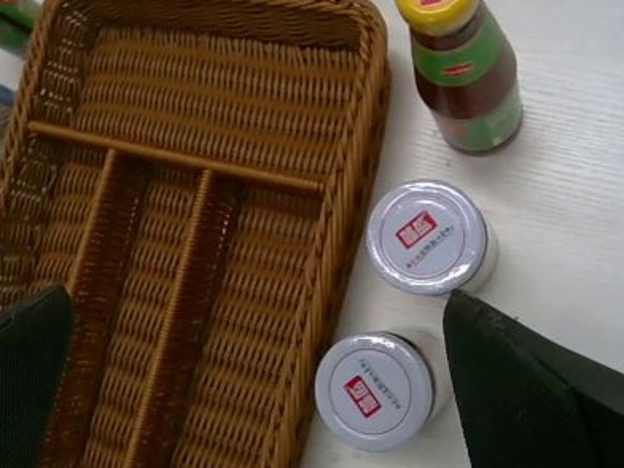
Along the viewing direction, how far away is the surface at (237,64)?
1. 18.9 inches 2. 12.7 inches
1
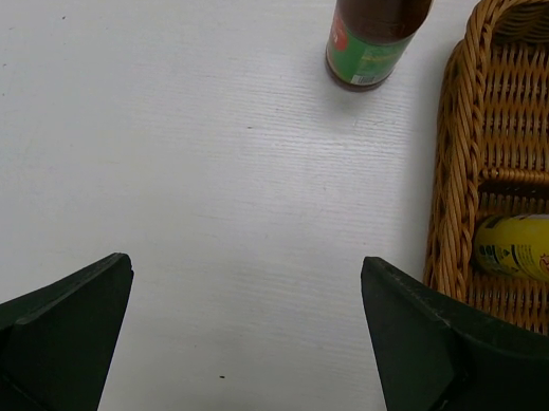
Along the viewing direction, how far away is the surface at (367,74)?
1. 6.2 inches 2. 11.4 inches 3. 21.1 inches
2
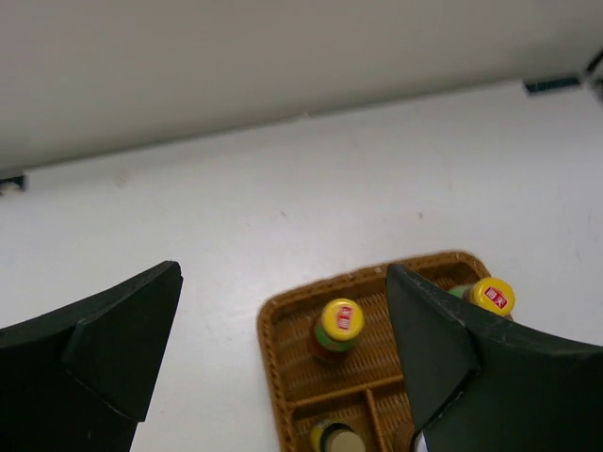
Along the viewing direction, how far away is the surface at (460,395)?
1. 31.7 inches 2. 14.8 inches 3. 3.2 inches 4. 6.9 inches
3
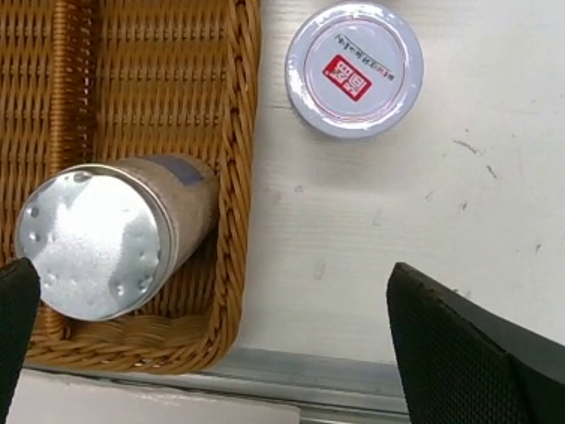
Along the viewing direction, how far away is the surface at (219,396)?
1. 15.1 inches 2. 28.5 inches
1
